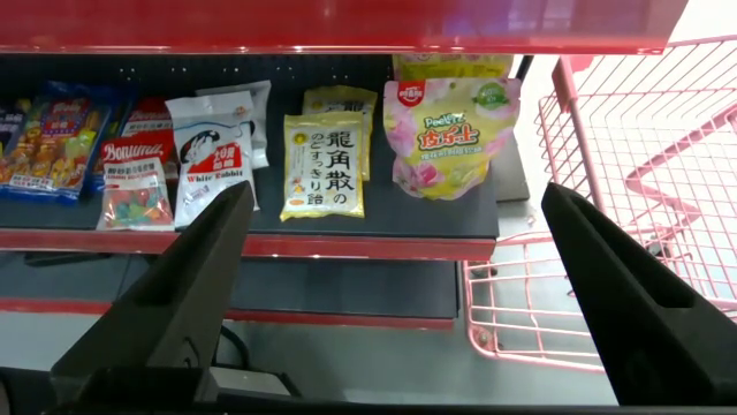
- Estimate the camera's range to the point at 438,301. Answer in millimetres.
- 938 millimetres or so.
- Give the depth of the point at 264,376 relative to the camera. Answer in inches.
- Looks like 32.6 inches.
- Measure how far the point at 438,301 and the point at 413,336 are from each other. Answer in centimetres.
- The distance is about 12.7 centimetres.
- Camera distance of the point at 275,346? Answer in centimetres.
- It's about 100.1 centimetres away.
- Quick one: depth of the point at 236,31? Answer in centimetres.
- Close to 21.9 centimetres.
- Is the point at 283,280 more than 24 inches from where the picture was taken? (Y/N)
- Y
